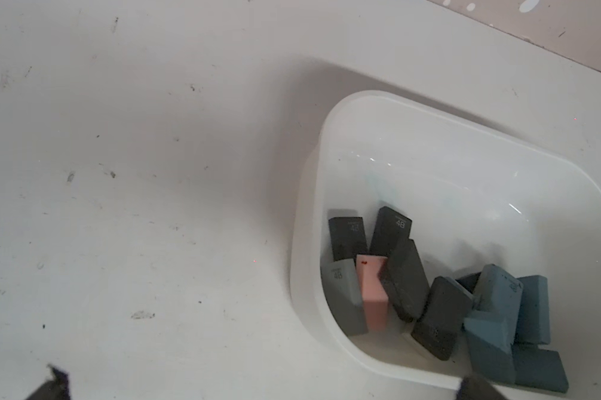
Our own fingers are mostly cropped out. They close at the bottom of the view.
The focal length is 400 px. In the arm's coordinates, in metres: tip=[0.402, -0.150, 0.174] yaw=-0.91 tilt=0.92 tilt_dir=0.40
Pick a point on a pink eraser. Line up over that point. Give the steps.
Pink eraser: at (374, 298)
Spot straight below the gripper: (170, 369)
Offset right in the picture ≈ 0.128 m
Offset up in the picture ≈ 0.039 m
Picture right, in the arm's axes = (cos(yaw), sin(yaw)) = (cos(-0.91), sin(-0.91)) = (0.614, -0.790)
Picture up, in the arm's axes = (-sin(yaw), cos(yaw)) = (0.790, 0.614)
Move = offset right · picture right + offset up · picture up = 0.128 · (0.614, -0.790) + 0.039 · (0.790, 0.614) = (0.109, -0.077) m
New position = tip + move = (0.402, -0.150) + (0.109, -0.077) = (0.511, -0.227) m
Distance to move = √(0.109² + (-0.077)²) = 0.133 m
Lined up before the move (within 0.02 m)? 0.133 ≥ 0.02, so no
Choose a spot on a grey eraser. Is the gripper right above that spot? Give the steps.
Grey eraser: at (533, 332)
Spot straight below the gripper: (170, 369)
Offset right in the picture ≈ 0.246 m
Offset up in the picture ≈ 0.019 m
Picture right, in the arm's axes = (cos(yaw), sin(yaw)) = (cos(-0.91), sin(-0.91)) = (0.614, -0.790)
Picture up, in the arm's axes = (-sin(yaw), cos(yaw)) = (0.790, 0.614)
Move = offset right · picture right + offset up · picture up = 0.246 · (0.614, -0.790) + 0.019 · (0.790, 0.614) = (0.166, -0.183) m
New position = tip + move = (0.402, -0.150) + (0.166, -0.183) = (0.568, -0.333) m
Distance to move = √(0.166² + (-0.183)²) = 0.247 m
Lined up (within 0.02 m)? 0.247 ≥ 0.02, so no
